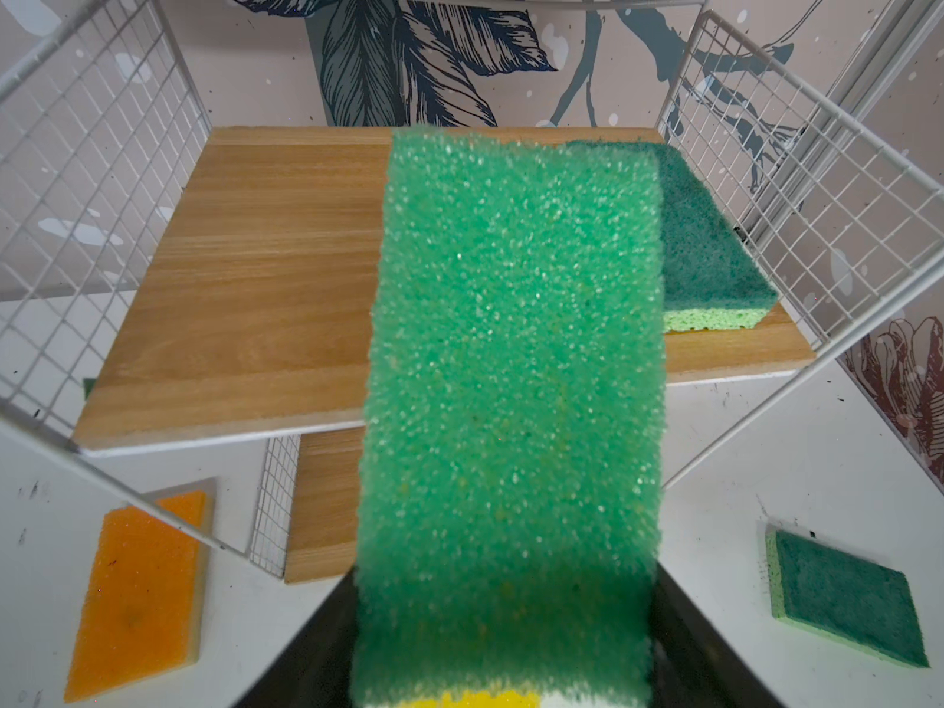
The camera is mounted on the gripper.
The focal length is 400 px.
Prompt: the green sponge located at (838, 596) how wide
a. 5 cm b. 8 cm
Response: b

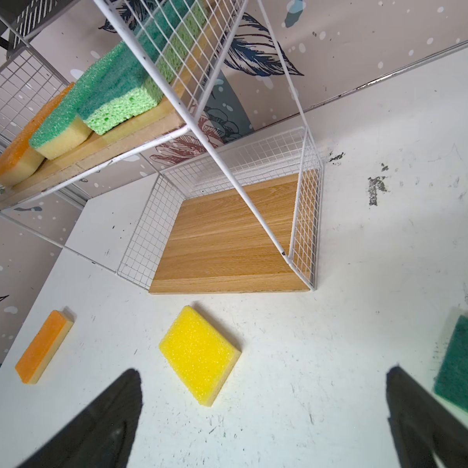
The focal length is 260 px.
Prompt: the yellow sponge located at (200, 355) how wide
a. 7 cm b. 2 cm c. 4 cm d. 3 cm
Response: a

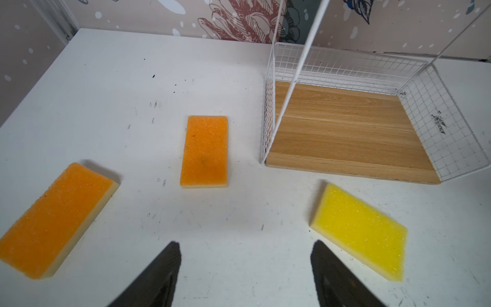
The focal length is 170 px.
Prompt: the orange sponge located at (203, 172) how wide
a. 7 cm b. 12 cm
Response: a

